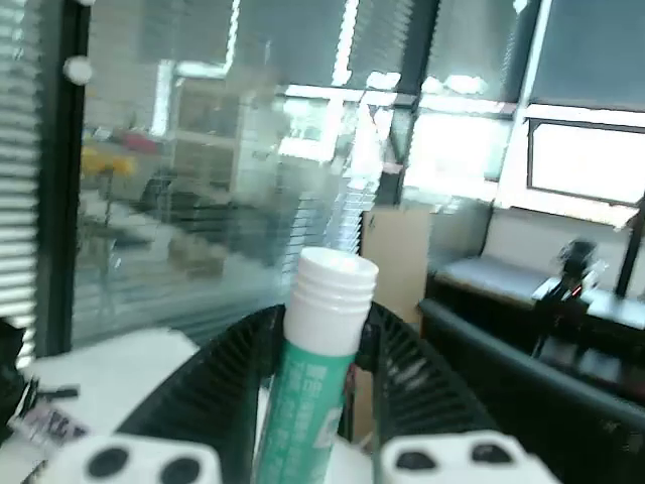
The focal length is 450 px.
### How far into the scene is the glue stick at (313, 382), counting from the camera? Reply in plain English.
About 12.6 centimetres.

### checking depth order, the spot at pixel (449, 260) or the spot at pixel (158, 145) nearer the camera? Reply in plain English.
The spot at pixel (158, 145) is closer to the camera.

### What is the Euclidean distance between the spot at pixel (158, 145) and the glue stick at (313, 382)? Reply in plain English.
approx 70.5 centimetres

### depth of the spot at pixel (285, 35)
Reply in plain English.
Its depth is about 88.4 centimetres.

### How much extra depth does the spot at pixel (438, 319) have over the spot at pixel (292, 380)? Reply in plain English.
I'd say 45.0 centimetres.

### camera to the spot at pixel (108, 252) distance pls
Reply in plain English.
I'd say 73.0 centimetres.

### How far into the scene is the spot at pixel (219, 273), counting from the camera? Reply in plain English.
About 91.7 centimetres from the camera.

